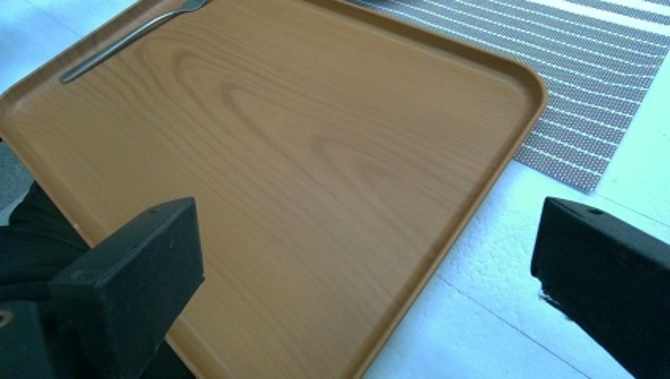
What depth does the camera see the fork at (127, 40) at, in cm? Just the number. 32.9
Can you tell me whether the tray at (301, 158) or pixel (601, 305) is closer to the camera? pixel (601, 305)
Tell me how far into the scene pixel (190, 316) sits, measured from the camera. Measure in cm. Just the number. 18.5
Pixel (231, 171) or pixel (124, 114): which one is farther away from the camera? pixel (124, 114)
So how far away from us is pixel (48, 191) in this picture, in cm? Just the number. 23.8
